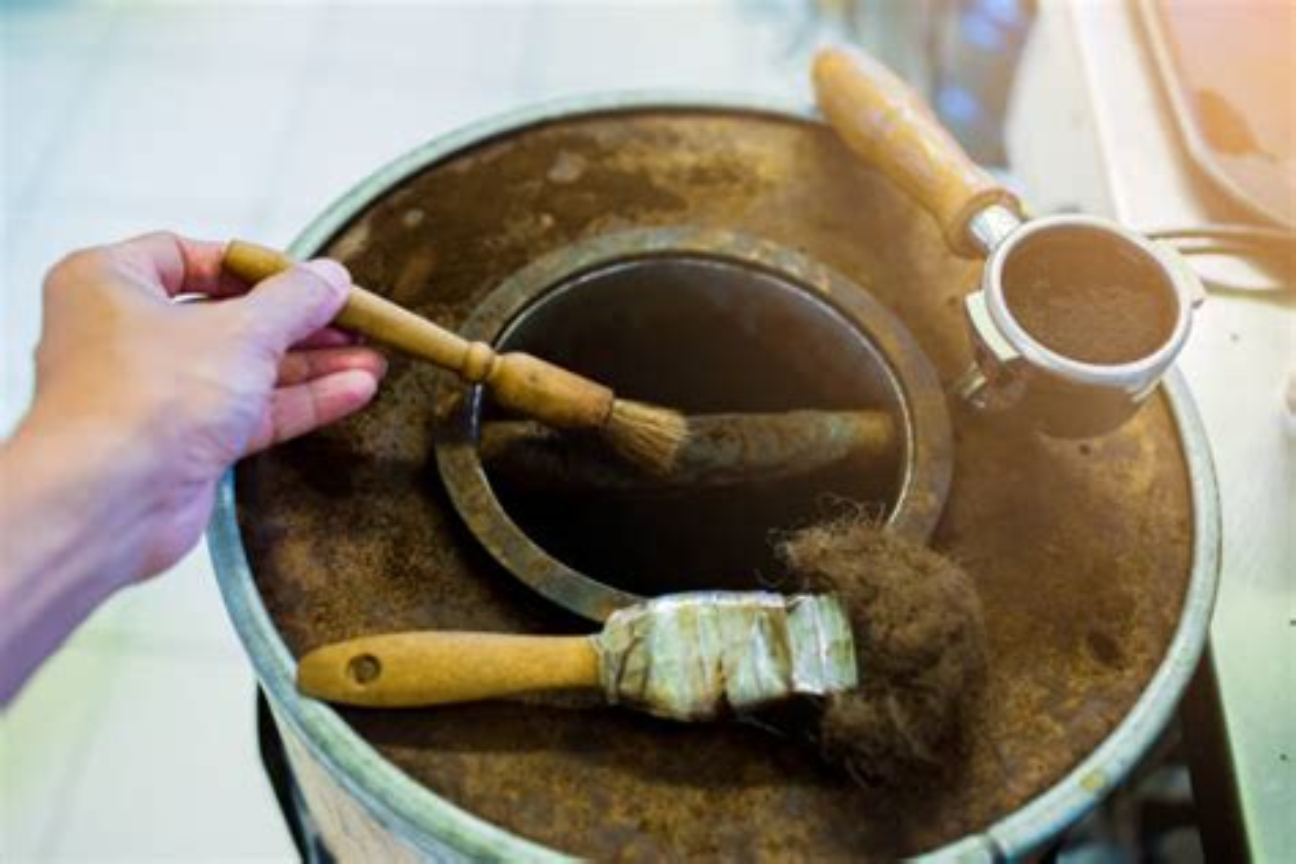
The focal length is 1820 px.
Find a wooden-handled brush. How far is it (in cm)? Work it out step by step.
Pixel: (731, 654)
Edges: (299, 671), (982, 643)
Span in the image = sqrt((982 - 299)^2 + (671 - 643)^2) = 684 px
Real span ≈ 22.0 cm
Distance = focal length * real span / span in the image = 1820 * 22.0 / 684 = 58.5 cm
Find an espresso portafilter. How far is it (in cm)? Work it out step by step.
Pixel: (1034, 272)
Edges: (818, 56), (1146, 395)
Span in the image = sqrt((1146 - 818)^2 + (395 - 56)^2) = 472 px
Real span ≈ 16.5 cm
Distance = focal length * real span / span in the image = 1820 * 16.5 / 472 = 63.6 cm
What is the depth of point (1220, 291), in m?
0.788
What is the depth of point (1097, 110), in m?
0.871
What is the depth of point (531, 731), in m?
0.601
